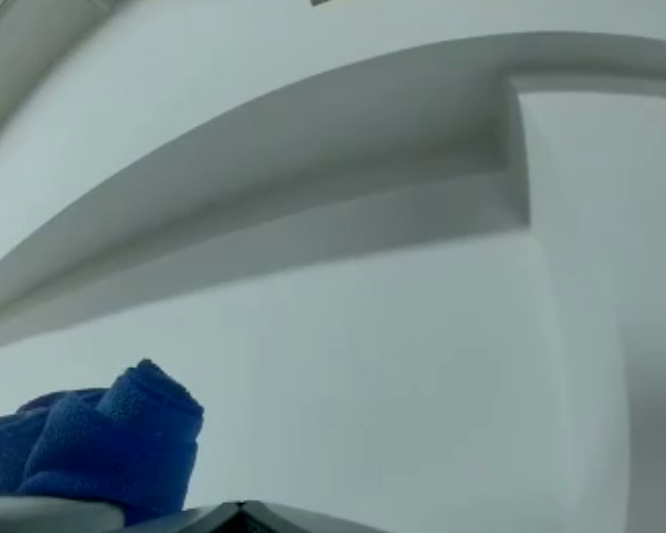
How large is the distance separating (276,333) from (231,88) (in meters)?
0.356

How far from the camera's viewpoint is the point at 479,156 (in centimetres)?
47.3

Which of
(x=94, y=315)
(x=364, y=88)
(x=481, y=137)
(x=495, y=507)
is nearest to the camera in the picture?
(x=495, y=507)

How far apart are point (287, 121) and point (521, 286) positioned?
1.201 ft

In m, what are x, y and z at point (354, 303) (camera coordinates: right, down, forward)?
(0.030, 0.049, 0.425)

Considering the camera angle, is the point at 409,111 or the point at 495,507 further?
the point at 409,111

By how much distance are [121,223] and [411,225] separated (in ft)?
1.764

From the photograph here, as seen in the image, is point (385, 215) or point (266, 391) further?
point (385, 215)

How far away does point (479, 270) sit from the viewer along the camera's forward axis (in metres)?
0.405

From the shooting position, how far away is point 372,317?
1.346 ft

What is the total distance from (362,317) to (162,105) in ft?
1.581

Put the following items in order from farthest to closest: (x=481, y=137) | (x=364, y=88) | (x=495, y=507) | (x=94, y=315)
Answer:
1. (x=94, y=315)
2. (x=481, y=137)
3. (x=364, y=88)
4. (x=495, y=507)

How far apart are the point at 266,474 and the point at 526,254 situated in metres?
0.451

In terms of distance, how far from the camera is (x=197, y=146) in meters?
0.432

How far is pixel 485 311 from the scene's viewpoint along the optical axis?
0.381 metres

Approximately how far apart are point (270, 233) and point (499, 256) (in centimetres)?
33.3

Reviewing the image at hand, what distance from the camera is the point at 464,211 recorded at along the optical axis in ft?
1.454

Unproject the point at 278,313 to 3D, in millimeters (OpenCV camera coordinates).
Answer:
(-78, 67, 446)

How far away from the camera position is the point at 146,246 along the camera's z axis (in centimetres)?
59.2

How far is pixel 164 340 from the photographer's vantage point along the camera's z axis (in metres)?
0.481

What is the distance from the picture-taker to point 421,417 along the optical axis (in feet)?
1.127

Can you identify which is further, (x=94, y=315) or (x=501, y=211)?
(x=94, y=315)

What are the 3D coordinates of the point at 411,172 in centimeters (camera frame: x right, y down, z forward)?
(11.9, -14.2, 48.9)
